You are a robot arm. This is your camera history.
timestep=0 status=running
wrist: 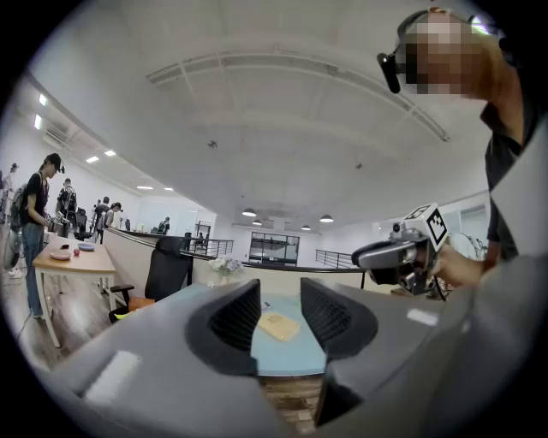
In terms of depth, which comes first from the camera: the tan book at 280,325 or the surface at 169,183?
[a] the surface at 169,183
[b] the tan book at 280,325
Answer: [b]
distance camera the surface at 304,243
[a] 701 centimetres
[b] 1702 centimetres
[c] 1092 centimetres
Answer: [a]
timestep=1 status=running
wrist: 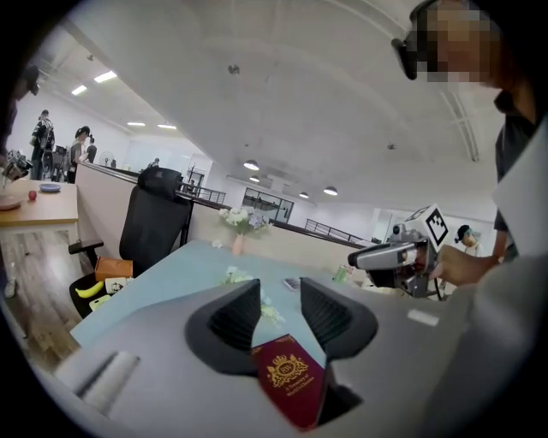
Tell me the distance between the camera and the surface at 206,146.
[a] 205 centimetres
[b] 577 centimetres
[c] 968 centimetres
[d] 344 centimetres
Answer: [d]
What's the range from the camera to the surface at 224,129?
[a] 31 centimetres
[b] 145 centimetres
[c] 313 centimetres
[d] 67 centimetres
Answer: [c]
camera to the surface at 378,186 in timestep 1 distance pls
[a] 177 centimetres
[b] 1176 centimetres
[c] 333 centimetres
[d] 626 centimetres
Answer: [c]
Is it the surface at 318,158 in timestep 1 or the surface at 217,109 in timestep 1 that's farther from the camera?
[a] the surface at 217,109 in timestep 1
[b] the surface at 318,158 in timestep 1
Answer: [b]
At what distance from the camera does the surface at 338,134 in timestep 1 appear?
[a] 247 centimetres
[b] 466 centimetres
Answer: [a]
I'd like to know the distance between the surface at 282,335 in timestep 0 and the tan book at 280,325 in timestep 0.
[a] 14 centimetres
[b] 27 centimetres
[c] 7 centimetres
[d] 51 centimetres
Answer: [c]
